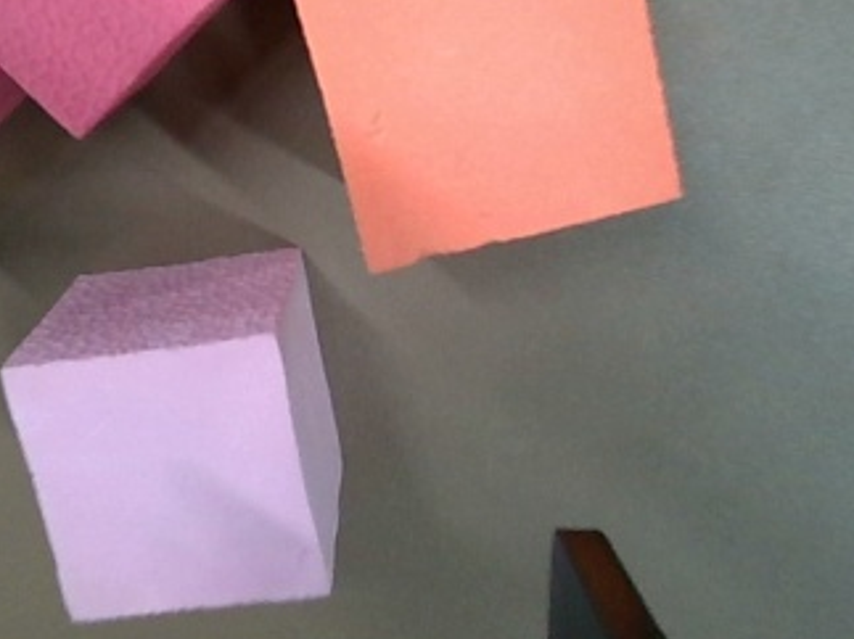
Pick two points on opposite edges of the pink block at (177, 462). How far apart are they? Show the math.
Real size ≈ 8.0 cm
Endpoints: (151, 270), (197, 607)
Apparent size = √((197 - 151)² + (607 - 270)²) = 340 px
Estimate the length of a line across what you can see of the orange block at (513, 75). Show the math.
Real size ≈ 6.0 cm
Endpoints: (331, 121), (652, 41)
Apparent size = √((652 - 331)² + (121 - 41)²) = 331 px
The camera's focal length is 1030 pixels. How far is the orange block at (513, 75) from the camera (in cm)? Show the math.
Distance = focal length × real size / apparent size = 1030 × 6.0 / 331 = 18.7 cm
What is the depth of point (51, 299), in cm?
27.2
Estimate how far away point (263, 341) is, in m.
0.206
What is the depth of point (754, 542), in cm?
27.6
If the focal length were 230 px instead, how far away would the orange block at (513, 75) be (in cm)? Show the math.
Distance = focal length × real size / apparent size = 230 × 6.0 / 331 = 4.2 cm
